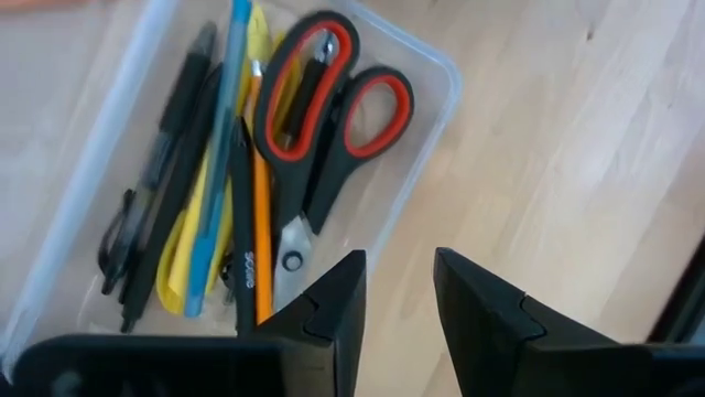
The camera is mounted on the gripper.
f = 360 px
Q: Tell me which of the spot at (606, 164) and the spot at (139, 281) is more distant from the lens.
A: The spot at (606, 164)
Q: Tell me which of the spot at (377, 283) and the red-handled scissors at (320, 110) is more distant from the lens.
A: The spot at (377, 283)
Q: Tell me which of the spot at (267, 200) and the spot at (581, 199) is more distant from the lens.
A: The spot at (581, 199)
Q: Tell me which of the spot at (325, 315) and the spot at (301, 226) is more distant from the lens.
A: The spot at (301, 226)
